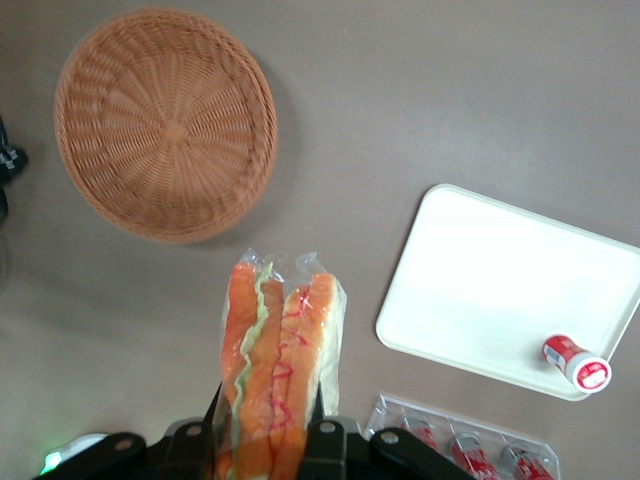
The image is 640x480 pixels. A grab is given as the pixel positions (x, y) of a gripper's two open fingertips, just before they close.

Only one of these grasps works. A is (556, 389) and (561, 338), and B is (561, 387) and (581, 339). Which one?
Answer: B

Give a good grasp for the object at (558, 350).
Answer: [[561, 384], [597, 347]]

